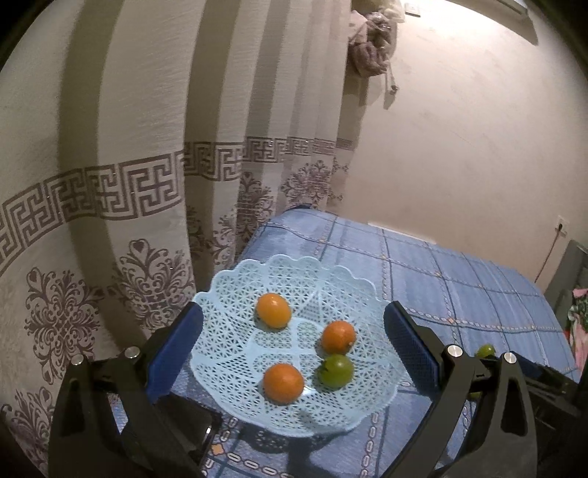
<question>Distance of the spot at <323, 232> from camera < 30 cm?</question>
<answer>No.</answer>
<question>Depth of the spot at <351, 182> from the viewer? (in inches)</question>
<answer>44.2 in.</answer>
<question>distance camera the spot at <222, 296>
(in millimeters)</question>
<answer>238 mm.</answer>
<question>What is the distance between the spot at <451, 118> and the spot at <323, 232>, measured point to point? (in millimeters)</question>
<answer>981 mm.</answer>
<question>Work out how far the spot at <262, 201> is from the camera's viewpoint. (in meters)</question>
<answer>0.444 m.</answer>
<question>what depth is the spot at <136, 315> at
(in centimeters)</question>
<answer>20.6 cm.</answer>
